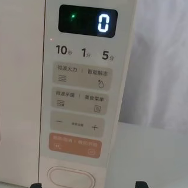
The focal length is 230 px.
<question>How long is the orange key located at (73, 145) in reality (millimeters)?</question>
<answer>close to 59 millimetres</answer>
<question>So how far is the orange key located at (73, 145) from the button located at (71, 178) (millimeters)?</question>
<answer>Looks like 46 millimetres.</answer>
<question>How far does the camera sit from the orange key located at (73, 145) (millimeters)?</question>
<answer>262 millimetres, roughly.</answer>
